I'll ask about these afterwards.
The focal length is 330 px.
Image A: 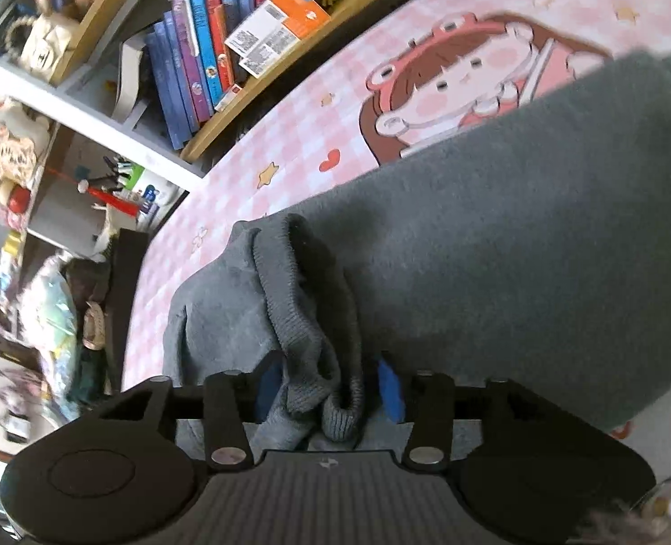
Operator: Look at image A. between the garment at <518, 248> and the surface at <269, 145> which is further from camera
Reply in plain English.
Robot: I think the surface at <269, 145>.
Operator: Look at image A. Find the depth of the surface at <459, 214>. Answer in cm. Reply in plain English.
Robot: It's about 16.3 centimetres away.
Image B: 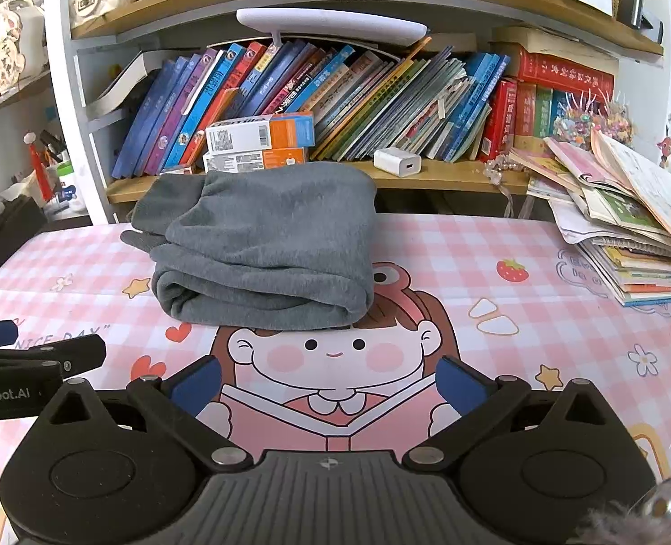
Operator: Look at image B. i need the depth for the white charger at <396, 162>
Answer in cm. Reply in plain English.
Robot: 41.3 centimetres.
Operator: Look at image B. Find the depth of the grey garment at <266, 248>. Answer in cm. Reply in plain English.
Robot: That's 25.2 centimetres.
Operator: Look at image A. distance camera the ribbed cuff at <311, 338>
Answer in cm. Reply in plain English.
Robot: The ribbed cuff at <311, 338> sits about 13.0 centimetres away.
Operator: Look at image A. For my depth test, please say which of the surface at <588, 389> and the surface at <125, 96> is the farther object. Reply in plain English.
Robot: Farther: the surface at <125, 96>
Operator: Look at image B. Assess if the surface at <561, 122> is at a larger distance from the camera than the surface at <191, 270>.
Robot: Yes.
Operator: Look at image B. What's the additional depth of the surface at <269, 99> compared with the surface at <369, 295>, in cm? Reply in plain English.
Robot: The gap is 18.7 centimetres.
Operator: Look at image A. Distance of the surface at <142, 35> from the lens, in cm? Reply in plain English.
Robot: Estimated at 38.1 centimetres.
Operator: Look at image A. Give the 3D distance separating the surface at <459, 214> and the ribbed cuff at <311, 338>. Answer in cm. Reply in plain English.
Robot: They're about 9.8 centimetres apart.
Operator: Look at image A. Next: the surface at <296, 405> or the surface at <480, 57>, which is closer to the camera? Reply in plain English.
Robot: Looks like the surface at <296, 405>.
